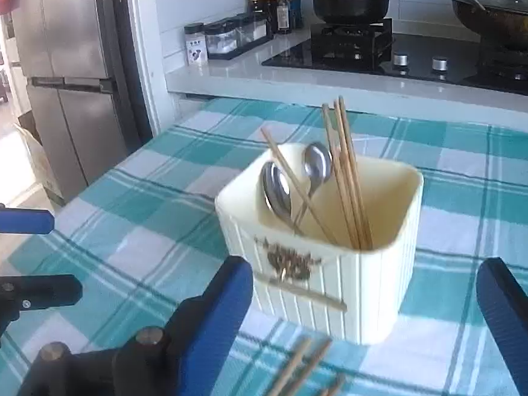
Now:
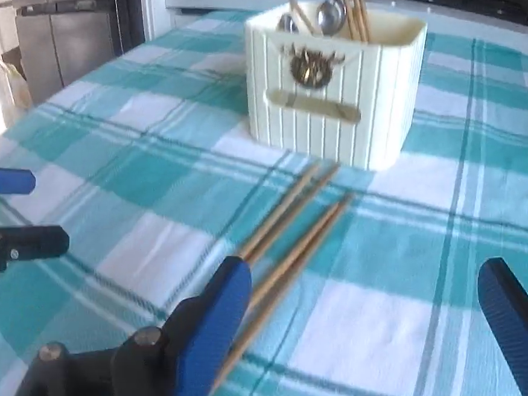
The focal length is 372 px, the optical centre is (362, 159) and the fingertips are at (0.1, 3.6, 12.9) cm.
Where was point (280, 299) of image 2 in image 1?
out of view
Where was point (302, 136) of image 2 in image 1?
[291, 309]
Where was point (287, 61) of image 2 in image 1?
[263, 251]
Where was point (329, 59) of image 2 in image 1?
[305, 259]
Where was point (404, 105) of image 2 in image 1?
[396, 286]
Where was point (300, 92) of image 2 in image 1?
[282, 278]
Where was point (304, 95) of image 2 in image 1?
[286, 282]
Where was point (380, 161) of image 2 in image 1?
[373, 334]
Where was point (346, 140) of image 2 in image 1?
[336, 321]
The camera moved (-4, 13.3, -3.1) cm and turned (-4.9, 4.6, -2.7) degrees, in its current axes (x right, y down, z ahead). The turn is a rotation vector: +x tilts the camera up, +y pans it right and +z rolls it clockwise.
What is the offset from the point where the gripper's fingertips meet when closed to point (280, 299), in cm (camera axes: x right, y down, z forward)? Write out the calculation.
Match in image 1: out of view, so can't triangulate
Depth: about 23.5 cm
Right of the camera: about -5.6 cm
Down from the camera: about 9.5 cm
From the fingertips = (right, down, depth) - fingertips = (-5.6, 9.5, 23.5) - (0.1, 3.6, 12.9) = (-5.7, 5.9, 10.6) cm
If I closed now, would that point be between the fingertips? no
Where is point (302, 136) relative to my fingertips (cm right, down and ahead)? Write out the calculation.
Match in image 1: (291, 309)
Lens distortion: too large to triangulate
Depth: about 35.9 cm
Right of the camera = (x - centre x) * depth / focal length = (302 - 362) * 35.9 / 372 = -5.8 cm
Down from the camera = (y - centre y) * depth / focal length = (136 - 159) * 35.9 / 372 = -2.2 cm
From the fingertips = (right, down, depth) - fingertips = (-5.8, -2.2, 35.9) - (0.1, 3.6, 12.9) = (-5.9, -5.8, 23.0) cm
If I closed now, would that point be between the fingertips? no
